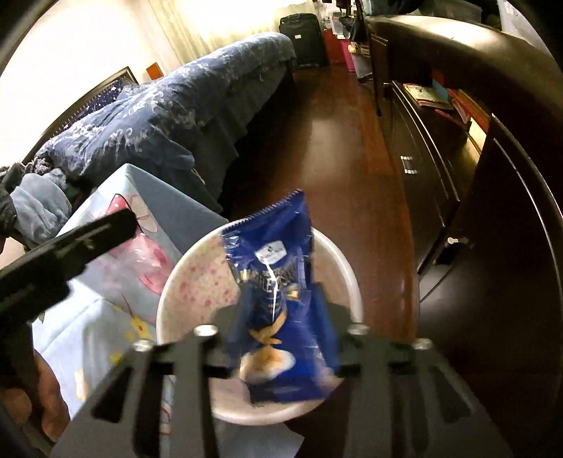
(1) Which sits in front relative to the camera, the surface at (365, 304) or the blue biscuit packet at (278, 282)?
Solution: The blue biscuit packet at (278, 282).
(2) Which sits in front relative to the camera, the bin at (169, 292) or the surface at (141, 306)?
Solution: The surface at (141, 306).
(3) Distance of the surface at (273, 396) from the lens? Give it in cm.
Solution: 8.8 cm.
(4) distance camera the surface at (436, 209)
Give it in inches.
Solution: 13.8 in.
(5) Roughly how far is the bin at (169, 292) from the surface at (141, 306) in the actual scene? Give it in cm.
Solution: 4.0 cm.
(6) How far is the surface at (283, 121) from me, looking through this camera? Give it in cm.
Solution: 125.1 cm.
